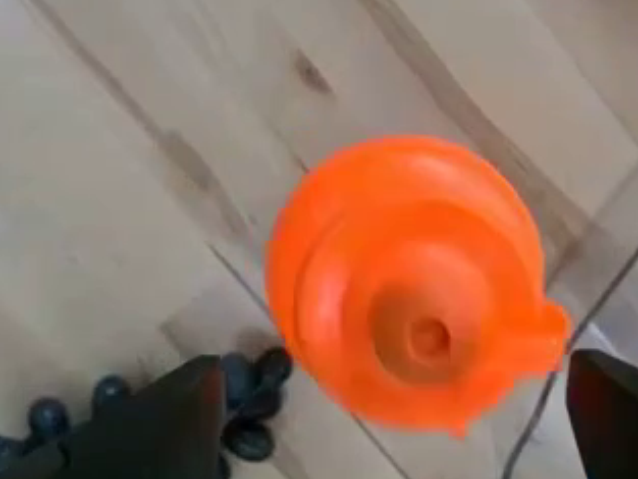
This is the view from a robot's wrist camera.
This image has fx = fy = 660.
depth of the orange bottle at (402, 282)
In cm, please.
11.3 cm

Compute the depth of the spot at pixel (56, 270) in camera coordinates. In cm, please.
31.2 cm

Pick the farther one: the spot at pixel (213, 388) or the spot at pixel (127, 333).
the spot at pixel (127, 333)

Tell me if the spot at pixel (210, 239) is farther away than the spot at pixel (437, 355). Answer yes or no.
yes

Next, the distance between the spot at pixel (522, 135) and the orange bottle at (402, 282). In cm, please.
20.1 cm

